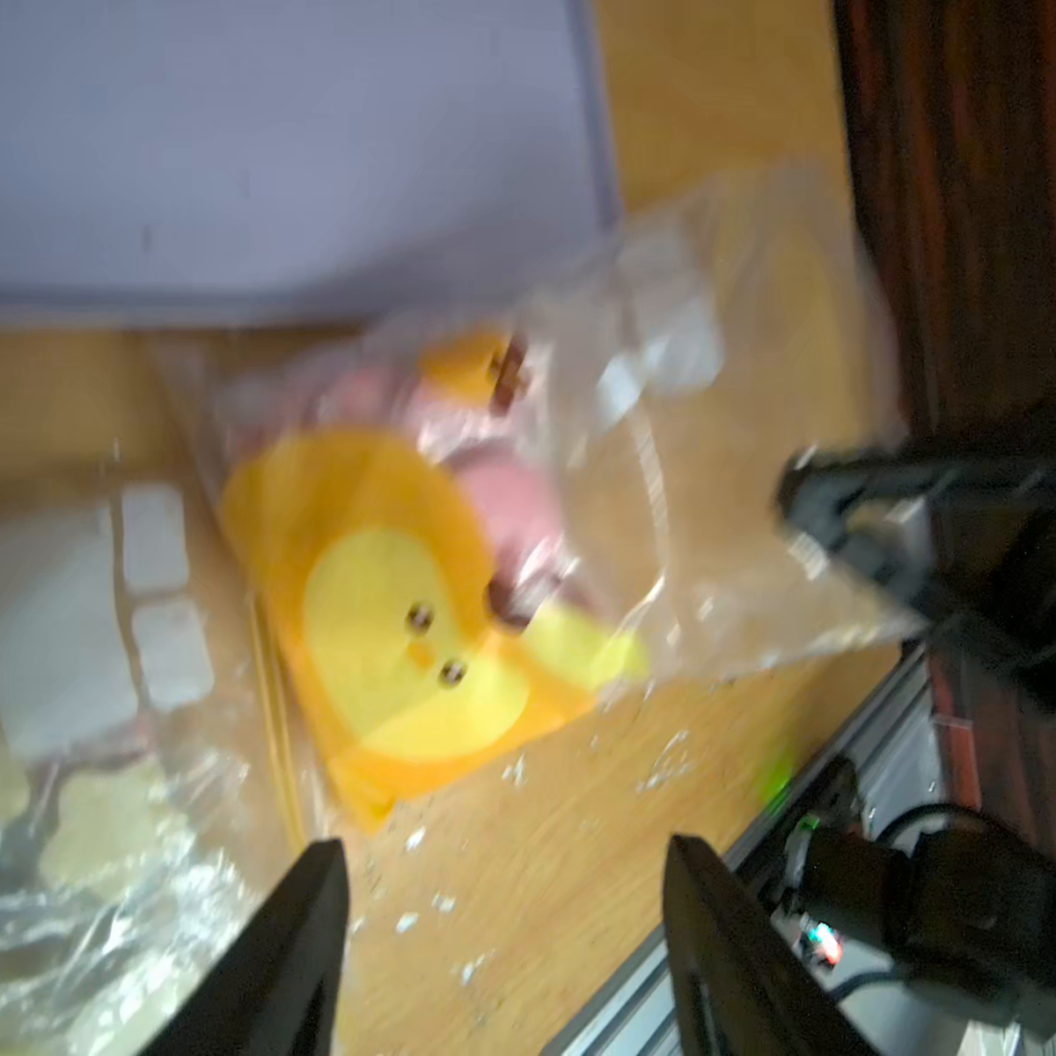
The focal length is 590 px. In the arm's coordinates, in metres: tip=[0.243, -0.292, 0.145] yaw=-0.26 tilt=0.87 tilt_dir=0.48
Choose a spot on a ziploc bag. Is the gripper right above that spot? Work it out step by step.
Ziploc bag: pixel (488, 481)
Spot straight below the gripper: (237, 726)
Offset right in the picture ≈ 0.040 m
Offset up in the picture ≈ 0.069 m
Picture right, in the arm's axes = (cos(yaw), sin(yaw)) = (cos(-0.26), sin(-0.26)) = (0.966, -0.257)
Picture up, in the arm's axes = (-sin(yaw), cos(yaw)) = (0.257, 0.966)
Move = offset right × picture right + offset up × picture up = 0.040 × (0.966, -0.257) + 0.069 × (0.257, 0.966) = (0.056, 0.056) m
New position = tip + move = (0.243, -0.292) + (0.056, 0.056) = (0.299, -0.236) m
Distance to move = √(0.056² + 0.056²) = 0.079 m
Lined up (within 0.02 m)? 0.079 ≥ 0.02, so no
